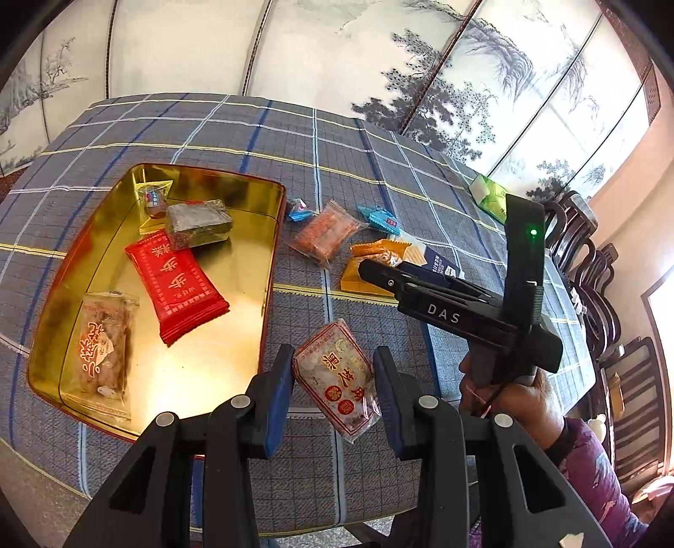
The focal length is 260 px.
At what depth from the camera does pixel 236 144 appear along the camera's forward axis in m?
0.330

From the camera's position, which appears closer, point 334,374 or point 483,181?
point 334,374

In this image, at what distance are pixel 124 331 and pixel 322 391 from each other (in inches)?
6.48

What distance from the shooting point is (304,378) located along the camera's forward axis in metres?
0.105

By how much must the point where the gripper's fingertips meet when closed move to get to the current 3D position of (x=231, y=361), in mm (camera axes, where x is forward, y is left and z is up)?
(52, 80, -23)

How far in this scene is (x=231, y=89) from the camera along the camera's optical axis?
0.535 metres

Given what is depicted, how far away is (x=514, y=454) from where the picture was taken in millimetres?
49

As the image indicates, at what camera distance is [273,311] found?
0.218 meters

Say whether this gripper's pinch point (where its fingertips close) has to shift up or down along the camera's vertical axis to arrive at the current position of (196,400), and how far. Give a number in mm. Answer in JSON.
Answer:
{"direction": "down", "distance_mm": 48}

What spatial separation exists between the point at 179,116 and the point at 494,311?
1.799 ft

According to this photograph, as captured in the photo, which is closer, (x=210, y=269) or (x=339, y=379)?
(x=339, y=379)

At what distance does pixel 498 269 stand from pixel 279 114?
0.514 metres

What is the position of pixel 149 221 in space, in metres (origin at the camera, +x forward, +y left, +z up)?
(0.201, 0.182, 0.064)

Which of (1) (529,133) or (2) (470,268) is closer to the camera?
(2) (470,268)

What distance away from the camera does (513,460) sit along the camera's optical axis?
4.4 centimetres

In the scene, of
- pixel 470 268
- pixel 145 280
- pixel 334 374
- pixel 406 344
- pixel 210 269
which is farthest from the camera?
pixel 470 268

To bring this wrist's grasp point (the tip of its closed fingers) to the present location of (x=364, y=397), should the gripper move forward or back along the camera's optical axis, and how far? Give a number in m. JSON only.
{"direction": "back", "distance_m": 0.019}

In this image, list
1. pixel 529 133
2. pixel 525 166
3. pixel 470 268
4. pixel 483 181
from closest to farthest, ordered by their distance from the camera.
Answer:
pixel 470 268, pixel 483 181, pixel 529 133, pixel 525 166

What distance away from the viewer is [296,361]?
10.7 centimetres

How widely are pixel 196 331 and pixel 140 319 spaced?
0.174 ft

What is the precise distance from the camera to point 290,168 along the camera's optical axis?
0.337 meters

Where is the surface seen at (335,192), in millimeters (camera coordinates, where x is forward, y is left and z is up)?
(337, -1, 128)

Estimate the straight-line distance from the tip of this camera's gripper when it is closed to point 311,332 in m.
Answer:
0.091

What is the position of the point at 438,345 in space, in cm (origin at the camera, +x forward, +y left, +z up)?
(25.4, -10.9, -6.2)

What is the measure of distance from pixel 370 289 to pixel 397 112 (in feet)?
2.209

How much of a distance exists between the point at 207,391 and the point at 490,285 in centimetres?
39.5

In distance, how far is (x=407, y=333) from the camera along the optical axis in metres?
0.254
